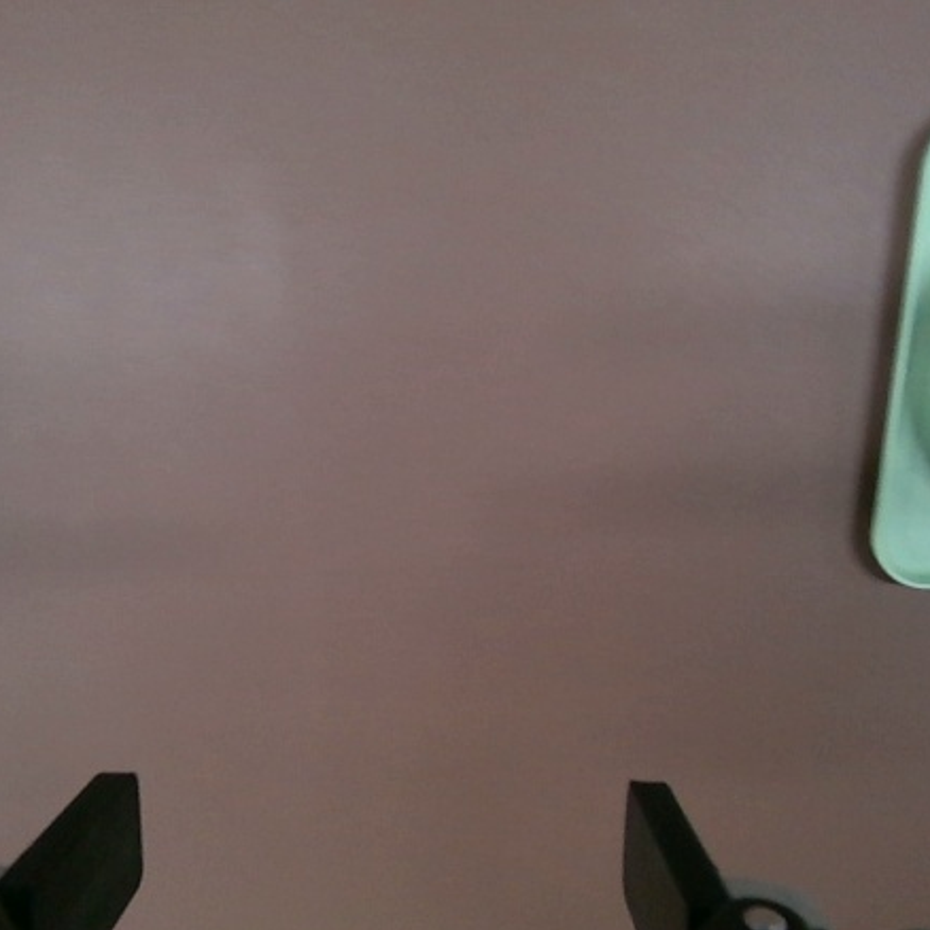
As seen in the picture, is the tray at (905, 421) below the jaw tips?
No
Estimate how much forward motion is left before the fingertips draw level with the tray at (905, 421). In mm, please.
308mm
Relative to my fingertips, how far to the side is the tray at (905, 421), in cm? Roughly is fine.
Right 28cm
